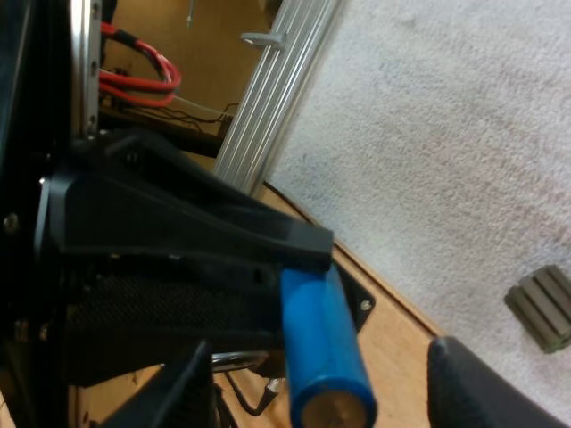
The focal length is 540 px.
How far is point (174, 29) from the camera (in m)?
2.341
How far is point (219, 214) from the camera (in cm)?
17.0
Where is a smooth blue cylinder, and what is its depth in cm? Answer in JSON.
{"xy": [319, 334], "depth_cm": 13.1}
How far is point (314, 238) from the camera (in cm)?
16.6
